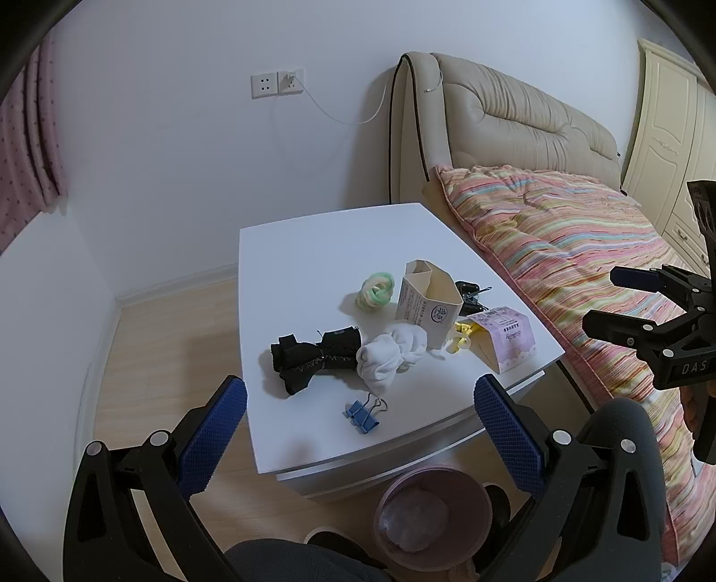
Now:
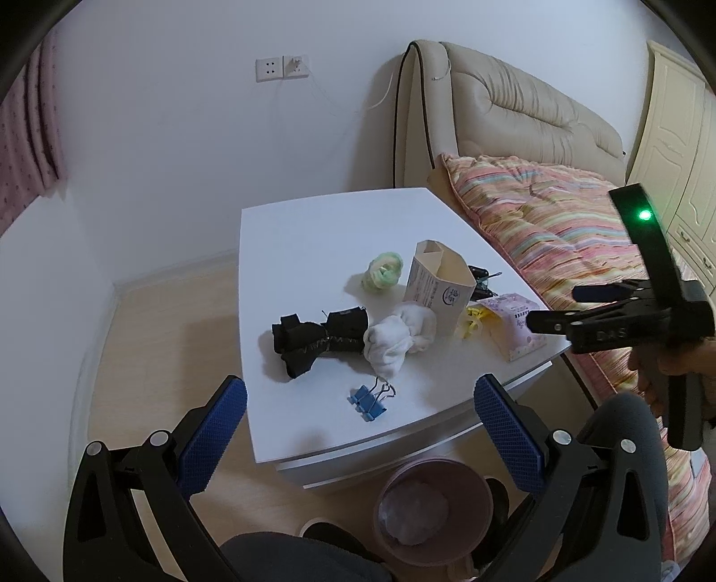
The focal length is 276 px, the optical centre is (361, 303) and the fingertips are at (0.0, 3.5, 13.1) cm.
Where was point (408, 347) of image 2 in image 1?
[398, 363]
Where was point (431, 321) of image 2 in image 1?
[421, 338]
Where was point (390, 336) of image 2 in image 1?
[381, 354]
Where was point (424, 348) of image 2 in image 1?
[415, 363]
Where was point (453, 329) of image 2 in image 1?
[443, 345]
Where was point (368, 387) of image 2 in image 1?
[362, 402]
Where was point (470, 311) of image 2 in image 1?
[460, 327]
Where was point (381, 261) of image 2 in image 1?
[373, 280]
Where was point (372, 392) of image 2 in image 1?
[365, 407]
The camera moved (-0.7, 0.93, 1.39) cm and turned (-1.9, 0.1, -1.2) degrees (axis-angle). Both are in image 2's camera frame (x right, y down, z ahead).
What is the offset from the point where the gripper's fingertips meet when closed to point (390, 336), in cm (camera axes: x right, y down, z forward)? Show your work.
Match in image 1: (381, 354)
Lens distortion: small
Corrected for the turn = (381, 354) rotated by (1.9, -0.1, 1.2) degrees = (379, 345)
Parallax in x = 379 − 390 = -11 px
Pixels from centre = 379 − 361 = 18 px
Depth = (focal length × move right − pixels from centre × move ahead) ÷ parallax = (276 × (-0.7) − 18 × 1.39) ÷ (-11) = (-193.2 − 25.02) ÷ (-11) = -218.22 ÷ (-11) = 19.8 cm
Right of the camera = (x − centre x) × depth ÷ focal length = (390 − 361) × 19.8 ÷ 276 = 2.1 cm
Down from the camera = (y − centre y) × depth ÷ focal length = (336 − 303) × 19.8 ÷ 276 = 2.4 cm
From the fingertips = (right, down, depth) − fingertips = (2.1, 2.4, 19.8) − (0.0, 3.5, 13.1) = (2.1, -1.1, 6.7) cm
Between the fingers? no
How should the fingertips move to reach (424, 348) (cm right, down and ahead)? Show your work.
Match in image 1: (415, 363)
Lens distortion: small
Corrected for the turn = (415, 363) rotated by (1.9, -0.1, 1.2) degrees = (413, 355)
Parallax in x = 413 − 424 = -11 px
Pixels from centre = 413 − 361 = 52 px
Depth = (focal length × move right − pixels from centre × move ahead) ÷ parallax = (276 × (-0.7) − 52 × 1.39) ÷ (-11) = (-193.2 − 72.28) ÷ (-11) = -265.48 ÷ (-11) = 24.1 cm
Right of the camera ≈ 5.7 cm
Down from the camera ≈ 4.0 cm
From the fingertips = (right, down, depth) − fingertips = (5.7, 4.0, 24.1) − (0.0, 3.5, 13.1) = (5.7, 0.5, 11.0) cm
Between the fingers? no
